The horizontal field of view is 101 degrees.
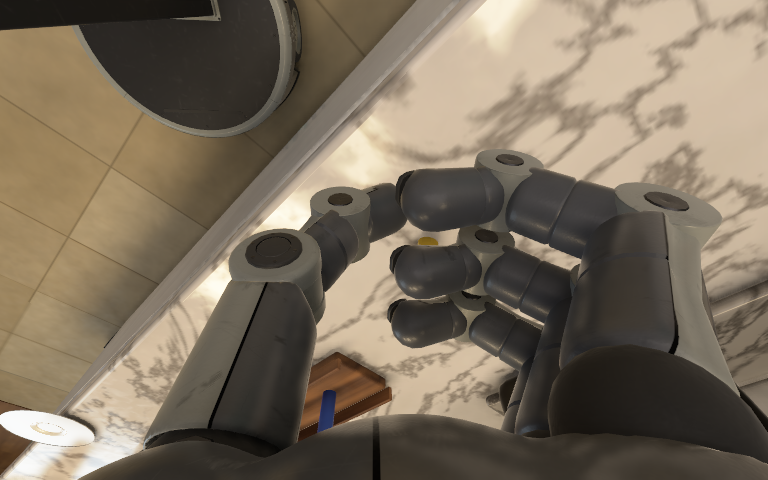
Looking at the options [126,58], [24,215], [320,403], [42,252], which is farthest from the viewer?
[42,252]

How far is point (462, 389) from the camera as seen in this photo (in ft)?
2.123

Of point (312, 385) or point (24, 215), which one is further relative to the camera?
point (24, 215)

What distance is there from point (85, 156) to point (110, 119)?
0.238 m

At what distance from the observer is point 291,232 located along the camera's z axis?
0.367ft

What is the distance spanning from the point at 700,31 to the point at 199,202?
65.66 inches

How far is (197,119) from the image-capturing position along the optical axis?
40.00 inches

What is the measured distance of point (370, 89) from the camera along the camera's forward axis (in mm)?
533

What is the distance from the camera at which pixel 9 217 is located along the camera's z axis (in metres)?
1.526

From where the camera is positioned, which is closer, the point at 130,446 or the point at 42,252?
the point at 130,446

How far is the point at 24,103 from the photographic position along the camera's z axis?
1224 millimetres

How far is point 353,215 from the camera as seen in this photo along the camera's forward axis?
127 millimetres

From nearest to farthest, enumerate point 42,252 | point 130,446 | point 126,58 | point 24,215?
point 130,446, point 126,58, point 24,215, point 42,252

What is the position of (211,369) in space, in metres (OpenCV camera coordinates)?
(-0.037, 0.028, 0.069)

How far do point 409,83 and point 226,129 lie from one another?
93.1 centimetres

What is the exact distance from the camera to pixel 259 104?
0.992 m

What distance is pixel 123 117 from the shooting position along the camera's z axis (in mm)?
1260

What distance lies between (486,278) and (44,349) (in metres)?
3.174

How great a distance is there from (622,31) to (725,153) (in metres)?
0.202

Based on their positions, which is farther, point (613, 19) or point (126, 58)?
point (126, 58)

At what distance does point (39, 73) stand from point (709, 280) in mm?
1993

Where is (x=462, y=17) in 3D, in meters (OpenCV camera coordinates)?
(0.068, -0.194, 0.277)

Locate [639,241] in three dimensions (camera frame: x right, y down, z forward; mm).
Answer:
(54, 0, 67)
